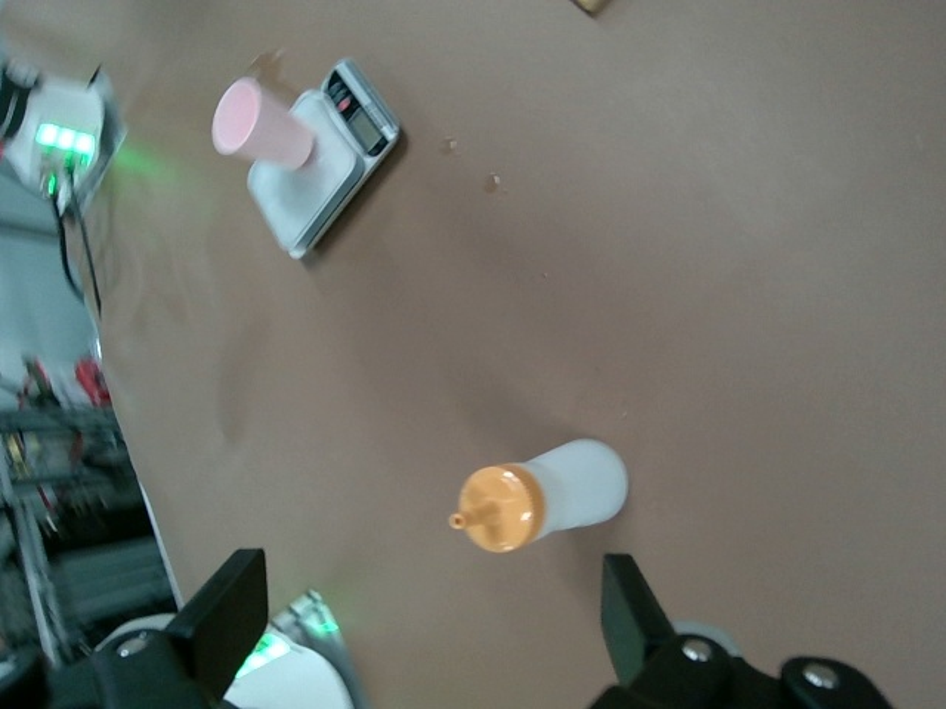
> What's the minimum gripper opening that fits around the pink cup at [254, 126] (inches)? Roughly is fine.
Somewhere near 3 inches.
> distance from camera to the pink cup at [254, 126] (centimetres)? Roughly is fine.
That's 57 centimetres.
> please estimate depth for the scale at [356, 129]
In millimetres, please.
About 637 millimetres.
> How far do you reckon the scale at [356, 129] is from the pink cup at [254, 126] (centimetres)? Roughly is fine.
Just about 11 centimetres.
